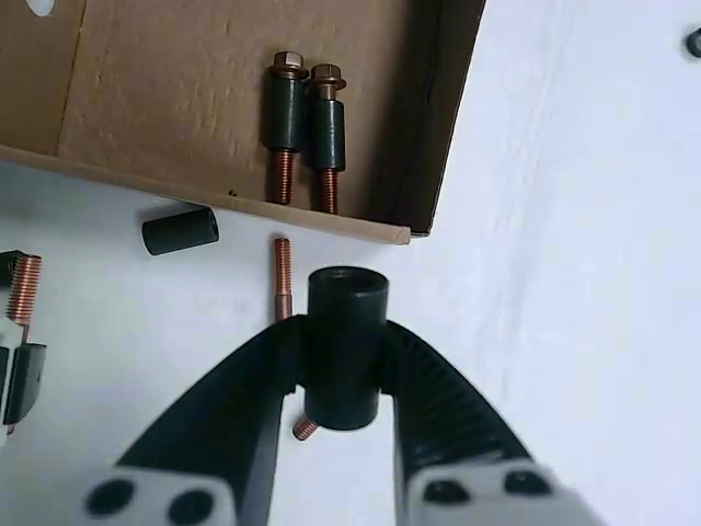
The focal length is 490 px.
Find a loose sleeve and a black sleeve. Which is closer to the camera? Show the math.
Loose sleeve: pixel (181, 230), depth ≈ 24.3 cm
Black sleeve: pixel (345, 374), depth ≈ 12.7 cm
Comparison: 12.7 < 24.3
Closer to the camera: black sleeve
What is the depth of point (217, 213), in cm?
25.8
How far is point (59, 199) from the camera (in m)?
0.25
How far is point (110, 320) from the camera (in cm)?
25.6
